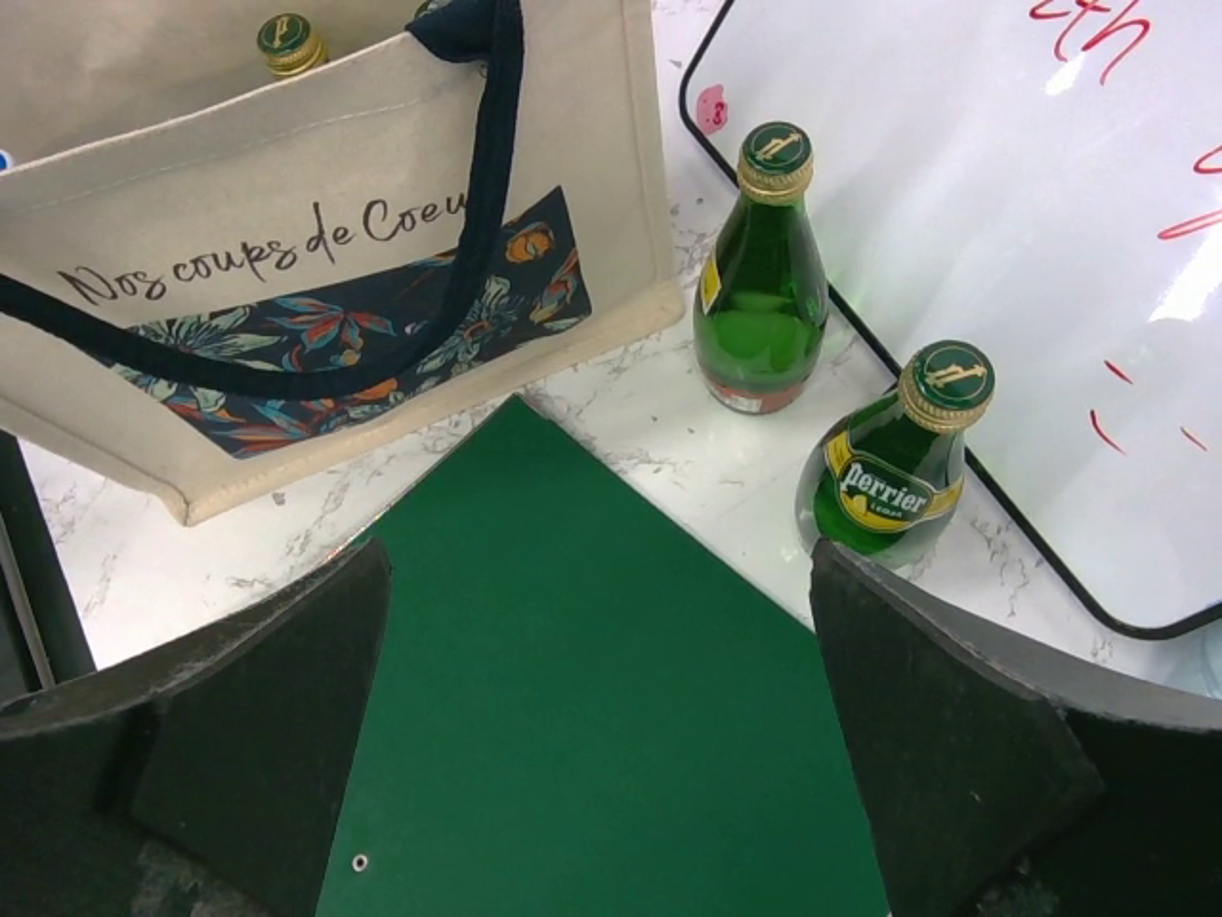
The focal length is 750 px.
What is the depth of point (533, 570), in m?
0.40
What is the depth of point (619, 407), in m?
0.45
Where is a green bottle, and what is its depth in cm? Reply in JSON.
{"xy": [760, 291], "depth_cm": 33.3}
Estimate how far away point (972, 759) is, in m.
0.09
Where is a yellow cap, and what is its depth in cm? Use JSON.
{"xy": [294, 48], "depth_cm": 33.0}
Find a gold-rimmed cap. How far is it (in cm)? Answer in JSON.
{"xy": [774, 157], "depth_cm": 27.4}
